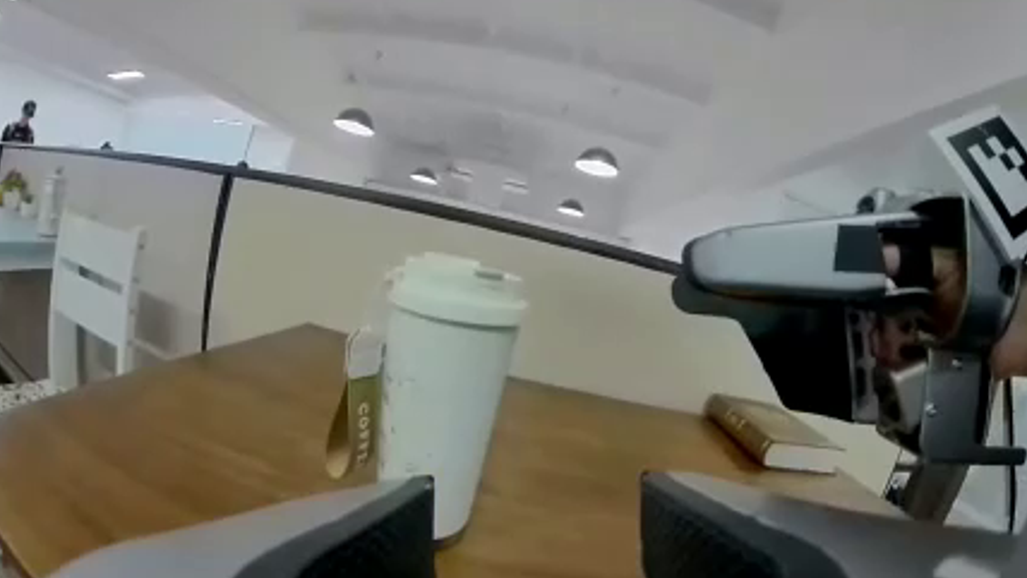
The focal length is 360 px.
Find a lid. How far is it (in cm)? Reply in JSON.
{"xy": [433, 286], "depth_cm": 18.8}
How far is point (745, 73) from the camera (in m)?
3.274
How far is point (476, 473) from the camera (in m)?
0.229
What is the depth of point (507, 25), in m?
3.363
